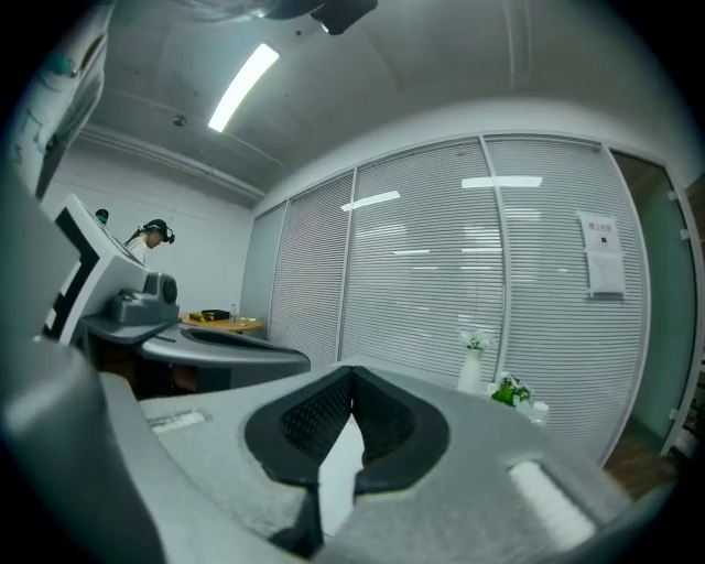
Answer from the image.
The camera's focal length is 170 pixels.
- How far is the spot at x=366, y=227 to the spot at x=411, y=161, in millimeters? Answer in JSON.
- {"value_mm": 706}
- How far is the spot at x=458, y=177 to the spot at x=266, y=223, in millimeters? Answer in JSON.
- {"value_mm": 2653}
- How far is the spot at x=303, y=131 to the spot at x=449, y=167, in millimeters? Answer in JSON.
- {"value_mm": 2540}
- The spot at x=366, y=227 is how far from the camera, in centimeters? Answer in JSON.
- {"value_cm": 134.4}
